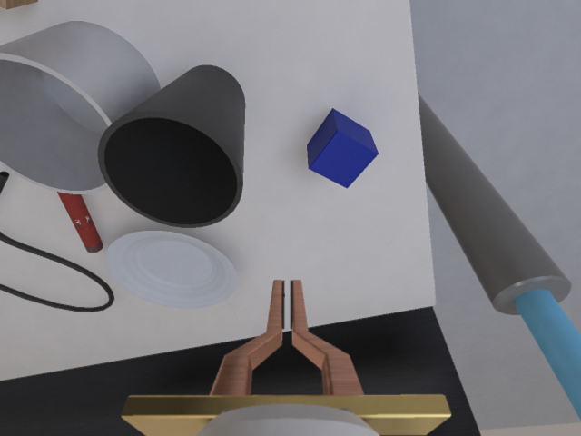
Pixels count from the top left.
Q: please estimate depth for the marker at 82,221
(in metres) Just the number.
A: 0.307
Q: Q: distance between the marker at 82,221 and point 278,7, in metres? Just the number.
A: 0.271
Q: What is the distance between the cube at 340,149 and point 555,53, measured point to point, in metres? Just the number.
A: 0.942
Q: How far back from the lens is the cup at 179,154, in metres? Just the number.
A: 0.216
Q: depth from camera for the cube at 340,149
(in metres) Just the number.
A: 0.222
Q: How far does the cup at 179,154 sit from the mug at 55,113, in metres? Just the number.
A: 0.108
